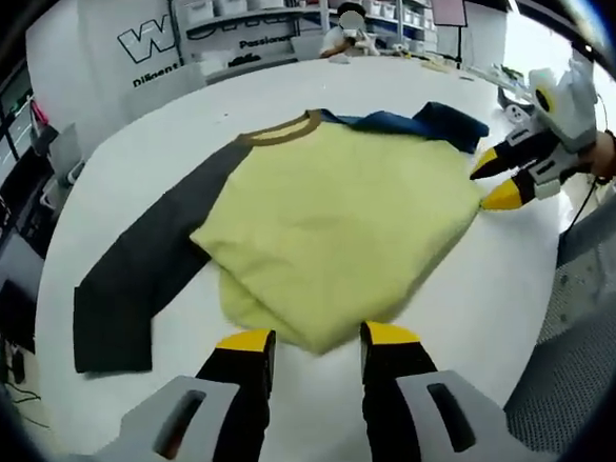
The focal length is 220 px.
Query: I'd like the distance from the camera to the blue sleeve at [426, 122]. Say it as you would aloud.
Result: Eleven inches
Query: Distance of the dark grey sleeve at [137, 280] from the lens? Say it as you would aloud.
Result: Six inches
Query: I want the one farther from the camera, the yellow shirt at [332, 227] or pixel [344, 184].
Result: Pixel [344, 184]
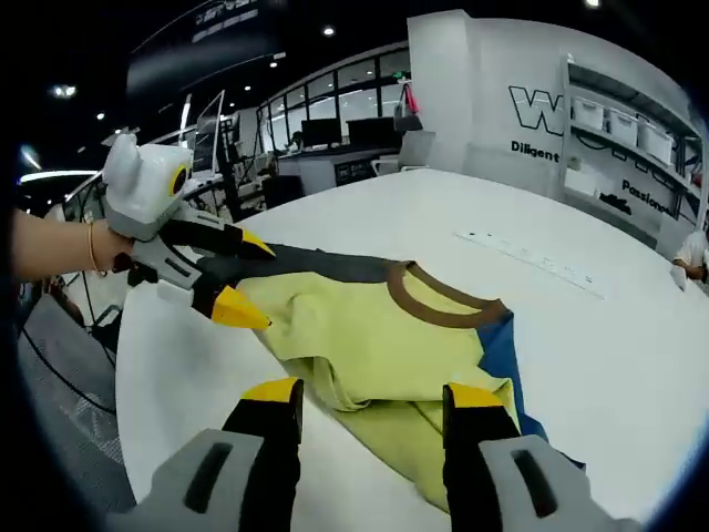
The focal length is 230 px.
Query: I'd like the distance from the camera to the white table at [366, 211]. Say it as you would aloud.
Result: Twenty inches
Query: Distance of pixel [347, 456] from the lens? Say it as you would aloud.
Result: Five inches
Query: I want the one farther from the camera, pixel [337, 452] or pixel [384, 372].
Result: Pixel [384, 372]
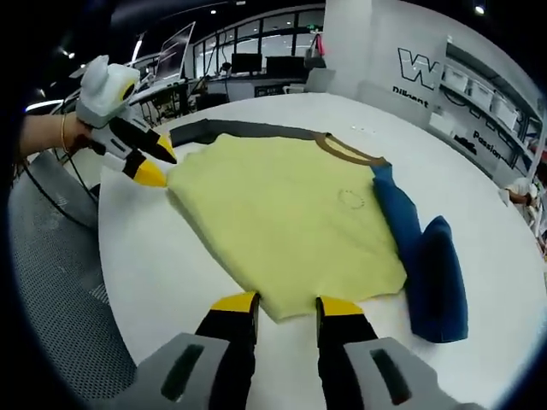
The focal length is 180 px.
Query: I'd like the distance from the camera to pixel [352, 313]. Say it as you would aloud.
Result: Three inches
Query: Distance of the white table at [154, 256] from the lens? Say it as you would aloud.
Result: Five inches
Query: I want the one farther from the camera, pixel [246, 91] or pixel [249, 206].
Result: Pixel [246, 91]
